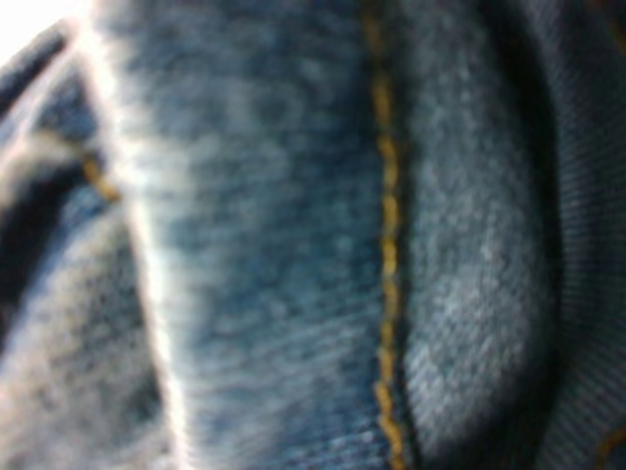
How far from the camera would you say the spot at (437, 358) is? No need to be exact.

Somewhere near 8 centimetres.

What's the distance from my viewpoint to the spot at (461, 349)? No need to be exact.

I'd estimate 8 centimetres.

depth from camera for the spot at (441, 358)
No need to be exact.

Roughly 8 centimetres from the viewpoint.

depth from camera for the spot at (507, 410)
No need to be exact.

Maybe 9 centimetres.

